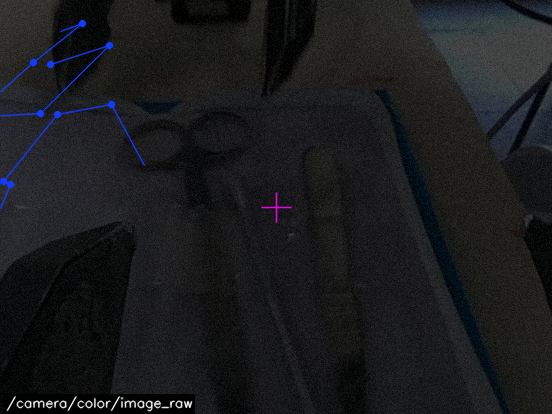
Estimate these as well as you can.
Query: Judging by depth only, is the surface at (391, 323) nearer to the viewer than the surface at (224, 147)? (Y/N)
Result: Y
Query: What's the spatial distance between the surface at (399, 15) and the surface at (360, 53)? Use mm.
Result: around 51mm
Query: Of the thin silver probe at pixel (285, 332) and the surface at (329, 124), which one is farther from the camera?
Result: the surface at (329, 124)
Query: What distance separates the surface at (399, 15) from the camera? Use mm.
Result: around 302mm
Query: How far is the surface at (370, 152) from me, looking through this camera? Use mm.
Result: around 208mm
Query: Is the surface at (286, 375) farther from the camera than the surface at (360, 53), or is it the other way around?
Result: the surface at (360, 53)
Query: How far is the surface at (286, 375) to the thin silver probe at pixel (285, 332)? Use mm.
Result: around 12mm
